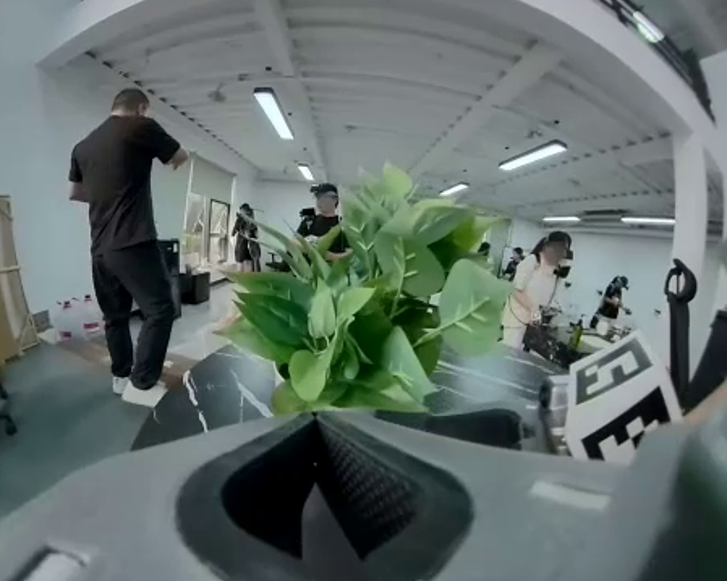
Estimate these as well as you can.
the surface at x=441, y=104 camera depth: 237 centimeters
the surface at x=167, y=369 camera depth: 146 centimeters
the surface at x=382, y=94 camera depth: 231 centimeters
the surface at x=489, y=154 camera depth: 351 centimeters
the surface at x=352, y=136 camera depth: 348 centimeters
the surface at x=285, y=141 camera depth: 372 centimeters
